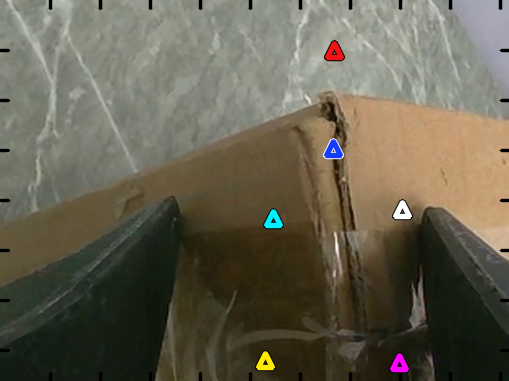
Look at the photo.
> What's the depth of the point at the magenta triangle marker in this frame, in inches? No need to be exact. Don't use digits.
Five inches.
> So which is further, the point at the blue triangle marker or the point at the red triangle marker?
The point at the red triangle marker.
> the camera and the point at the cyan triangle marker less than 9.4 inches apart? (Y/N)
Y.
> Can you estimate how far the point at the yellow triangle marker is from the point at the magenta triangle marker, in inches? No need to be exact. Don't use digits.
One inch.
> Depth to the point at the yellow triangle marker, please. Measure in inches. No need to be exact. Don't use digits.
Five inches.
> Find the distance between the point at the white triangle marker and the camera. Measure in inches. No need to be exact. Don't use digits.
Five inches.
